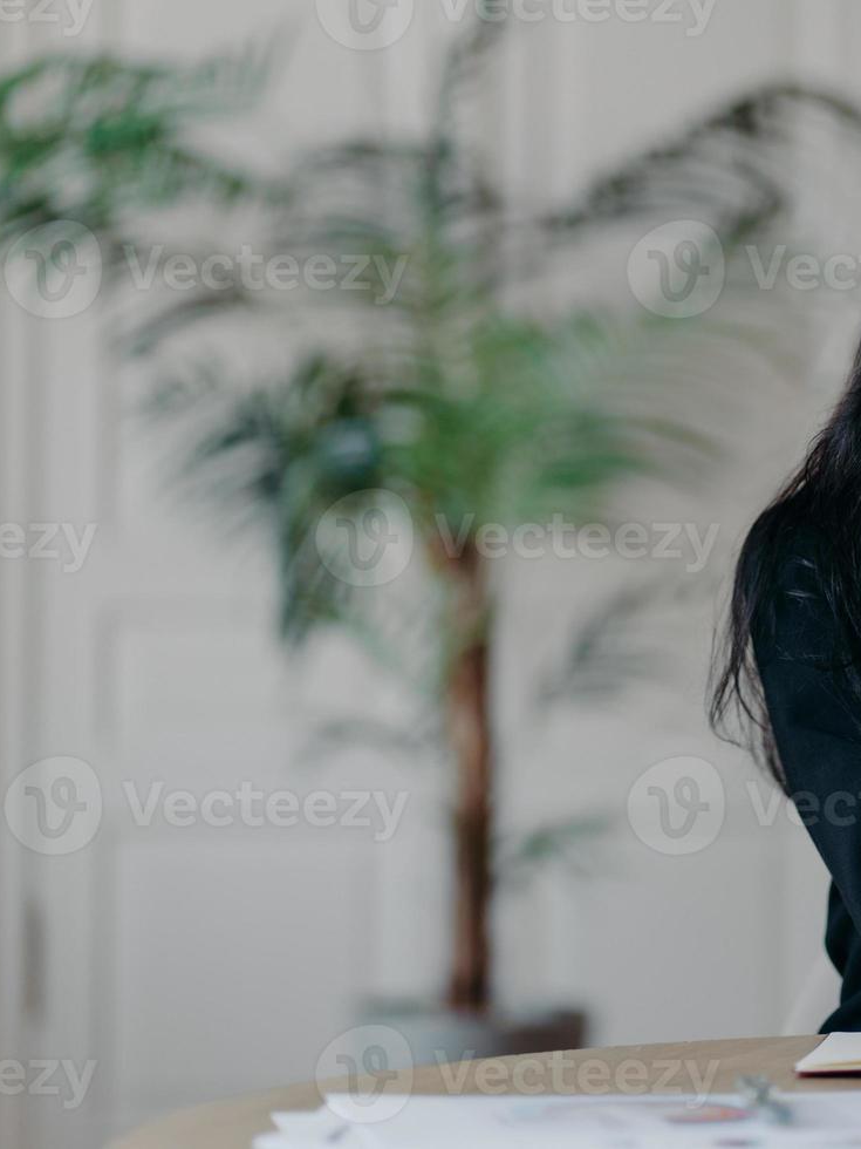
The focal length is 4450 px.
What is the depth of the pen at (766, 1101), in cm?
211.0
